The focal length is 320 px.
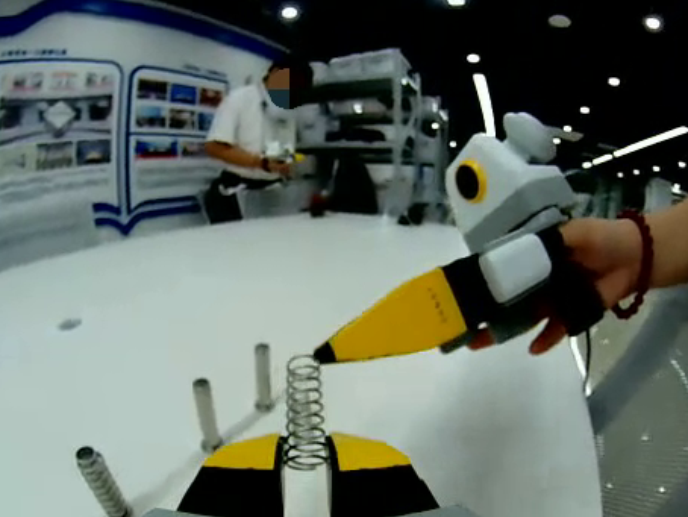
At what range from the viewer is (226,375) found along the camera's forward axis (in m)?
0.275

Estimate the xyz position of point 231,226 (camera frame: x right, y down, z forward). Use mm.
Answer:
(-442, -131, 1210)

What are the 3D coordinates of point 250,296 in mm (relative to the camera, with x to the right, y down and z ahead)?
(-144, 58, 482)

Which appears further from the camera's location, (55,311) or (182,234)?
(182,234)

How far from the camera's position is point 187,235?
987mm

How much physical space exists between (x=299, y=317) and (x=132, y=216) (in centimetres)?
210.9

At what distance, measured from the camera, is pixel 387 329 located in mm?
120

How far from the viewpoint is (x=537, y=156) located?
0.553 ft

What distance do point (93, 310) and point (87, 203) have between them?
672mm

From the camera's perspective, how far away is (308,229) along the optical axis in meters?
1.186

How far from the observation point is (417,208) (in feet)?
5.056

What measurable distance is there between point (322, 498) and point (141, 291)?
0.461 metres

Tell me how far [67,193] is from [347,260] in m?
1.894

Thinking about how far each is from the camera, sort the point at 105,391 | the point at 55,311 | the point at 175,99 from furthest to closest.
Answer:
the point at 175,99, the point at 55,311, the point at 105,391

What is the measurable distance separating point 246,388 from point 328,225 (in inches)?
44.44

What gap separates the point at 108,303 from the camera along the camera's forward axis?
401 millimetres

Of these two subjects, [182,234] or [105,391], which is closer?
[105,391]

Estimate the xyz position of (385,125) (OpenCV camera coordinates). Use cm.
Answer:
(56.7, -168.9, 382.7)

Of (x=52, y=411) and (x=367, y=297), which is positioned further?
(x=367, y=297)

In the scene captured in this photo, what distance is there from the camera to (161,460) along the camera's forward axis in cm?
16.0

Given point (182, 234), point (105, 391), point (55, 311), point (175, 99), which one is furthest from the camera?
point (175, 99)

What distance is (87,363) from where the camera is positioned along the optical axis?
24.6 cm

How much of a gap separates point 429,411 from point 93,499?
0.868 ft
